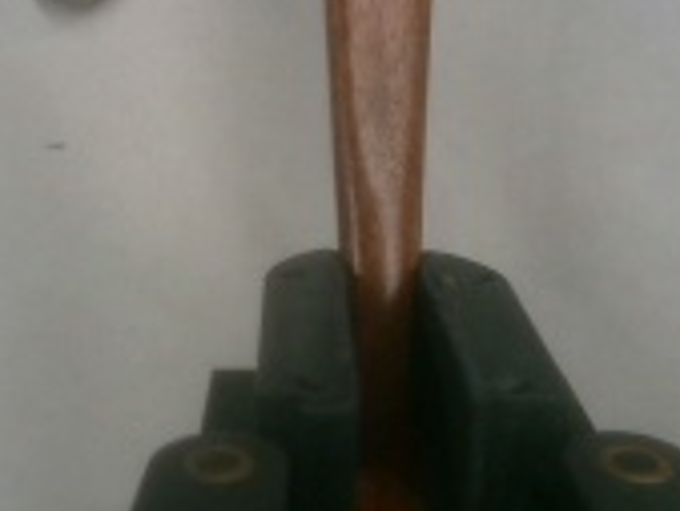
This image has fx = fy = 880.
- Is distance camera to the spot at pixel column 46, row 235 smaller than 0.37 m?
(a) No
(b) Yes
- b
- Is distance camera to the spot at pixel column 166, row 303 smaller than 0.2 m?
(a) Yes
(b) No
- a
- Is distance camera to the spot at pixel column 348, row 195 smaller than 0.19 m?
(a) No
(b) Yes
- b
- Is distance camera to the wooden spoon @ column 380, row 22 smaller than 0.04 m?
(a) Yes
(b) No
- b
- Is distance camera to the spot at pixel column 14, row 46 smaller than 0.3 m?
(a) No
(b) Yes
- b
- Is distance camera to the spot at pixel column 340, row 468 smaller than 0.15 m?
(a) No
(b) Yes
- b
